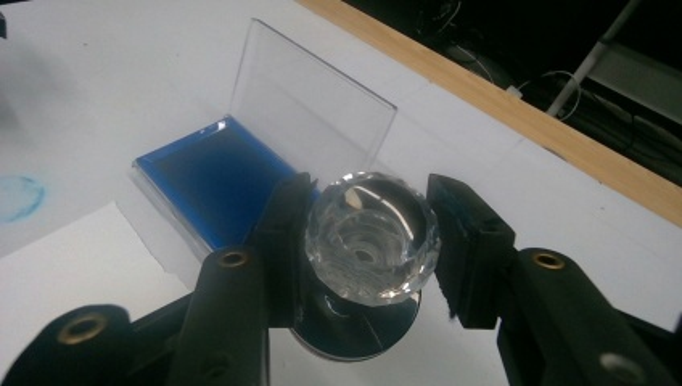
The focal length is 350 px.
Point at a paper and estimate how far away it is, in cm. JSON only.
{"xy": [89, 266], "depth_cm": 21.9}
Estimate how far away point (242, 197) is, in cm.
25.0
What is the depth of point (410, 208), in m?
0.09
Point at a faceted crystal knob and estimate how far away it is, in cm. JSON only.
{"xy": [372, 242], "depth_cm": 8.9}
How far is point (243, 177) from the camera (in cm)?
26.2
